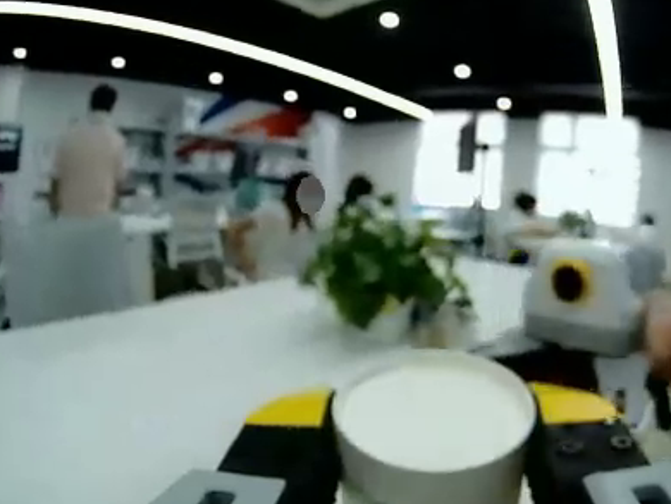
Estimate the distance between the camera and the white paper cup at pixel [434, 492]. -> Estimated at 0.08 m.
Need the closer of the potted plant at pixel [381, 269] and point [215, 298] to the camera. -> The potted plant at pixel [381, 269] is in front.
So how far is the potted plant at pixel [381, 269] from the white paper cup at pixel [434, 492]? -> About 0.71 m apart.
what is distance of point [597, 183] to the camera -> I'd estimate 4.20 m.
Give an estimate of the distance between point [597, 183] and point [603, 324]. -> Approximately 5.49 m.
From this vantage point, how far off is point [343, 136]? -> Point [343, 136] sits about 6.92 m away.
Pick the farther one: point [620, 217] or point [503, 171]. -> It would be point [503, 171].
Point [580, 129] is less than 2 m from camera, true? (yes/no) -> No.
